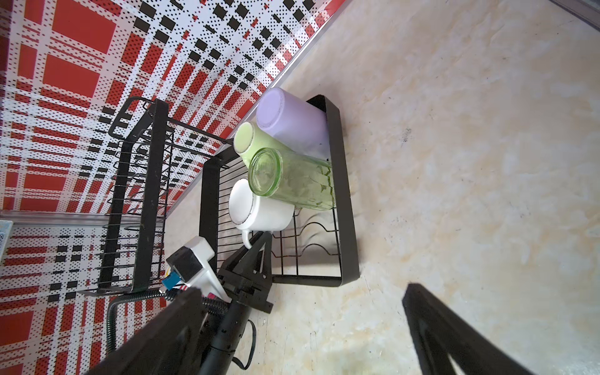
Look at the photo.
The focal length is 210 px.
How far is it, along the gripper's heading, from the fingertips to the pale green mug at pixel column 251, row 139? Report lengths in mm. Return JSON. -> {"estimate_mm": 297}
How far the fingers are from the lilac tumbler? Report lengths in mm. Return JSON. -> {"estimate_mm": 241}
By how much, and which way, is the pale green mug at pixel column 251, row 139 off to the side of the gripper? Report lengths in mm. Return JSON. Count right as positive. -> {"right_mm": -92}
Determine the axial distance between the fingertips and the white mug at pixel column 257, row 212. Report lengths in mm. Return JSON. -> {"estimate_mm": 205}
